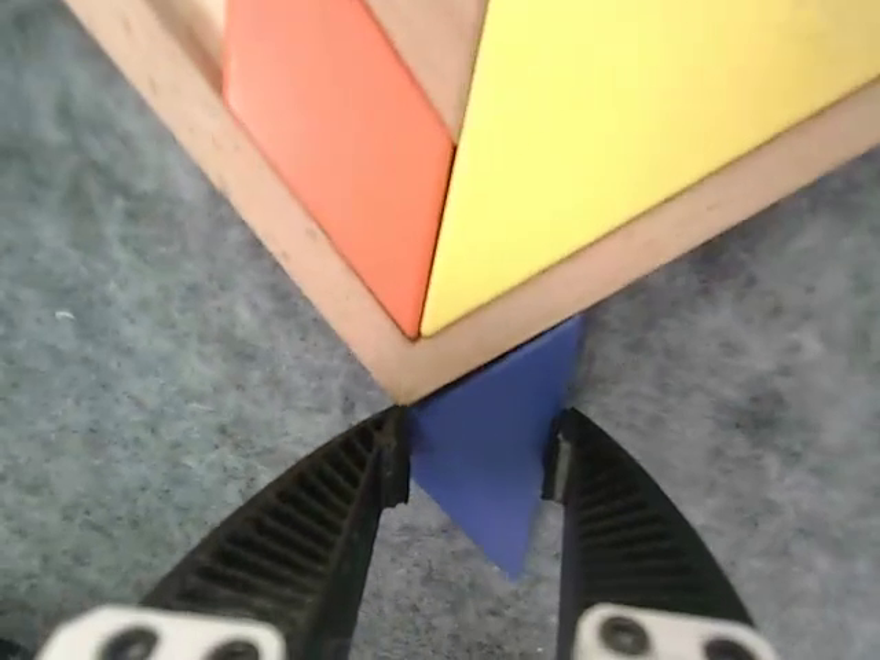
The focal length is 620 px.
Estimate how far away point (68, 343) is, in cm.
12.4
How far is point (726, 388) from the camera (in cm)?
12.4
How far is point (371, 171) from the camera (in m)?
0.098
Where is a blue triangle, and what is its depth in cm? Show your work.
Location: (481, 432)
Opposite edges: (411, 409), (544, 444)
Size in pixels = √((544 − 411)² + (444 − 409)²) = 138 px
Real size ≈ 2.6 cm
Distance from the camera = focal length × real size ÷ size in pixels = 620 × 2.6 ÷ 138 = 11.7 cm
